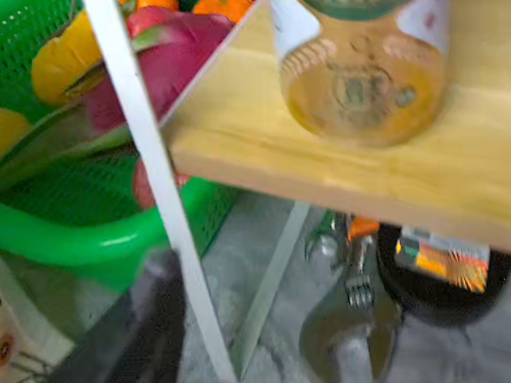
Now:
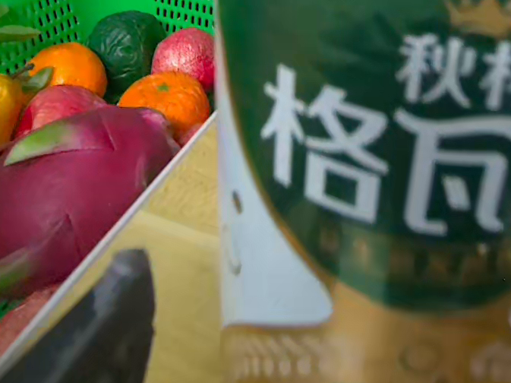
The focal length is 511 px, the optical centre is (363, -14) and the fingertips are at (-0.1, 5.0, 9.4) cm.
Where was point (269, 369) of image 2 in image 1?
[301, 68]
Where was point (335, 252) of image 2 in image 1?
out of view
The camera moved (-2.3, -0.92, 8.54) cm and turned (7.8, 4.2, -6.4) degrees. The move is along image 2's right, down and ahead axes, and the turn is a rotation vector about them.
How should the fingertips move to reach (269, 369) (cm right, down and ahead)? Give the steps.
Same point in image 1: (301, 68)
Lens distortion: small
Corrected for the turn = (301, 68) rotated by (-7.8, -4.2, 6.4) degrees = (247, 133)
Shift in y = 133 - 369 = -236 px
Pixels from centre = 133 - (-14) = 147 px
Depth = (focal length * move down - pixels from centre * move ahead) / shift = (511 * (-0.92) - 147 * 8.54) / (-236) = (-470.12 - 1255.38) / (-236) = -1725.5 / (-236) = 7.3 cm
Right of the camera ≈ -1.3 cm
Down from the camera ≈ 5.2 cm
From the fingertips = (right, down, depth) - fingertips = (-1.3, 5.2, 7.3) - (-0.1, 5.0, 9.4) = (-1.2, 0.2, -2.1) cm
Would the fingertips close on that exact spot? yes
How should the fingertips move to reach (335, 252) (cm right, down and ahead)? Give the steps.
Same point in image 1: out of view, so can't triangulate
Depth by eye ≈ 6.4 cm
Right of the camera ≈ -0.3 cm
Down from the camera ≈ 3.1 cm
From the fingertips = (right, down, depth) - fingertips = (-0.3, 3.1, 6.4) - (-0.1, 5.0, 9.4) = (-0.2, -1.9, -3.0) cm
Would the fingertips close on that exact spot? no
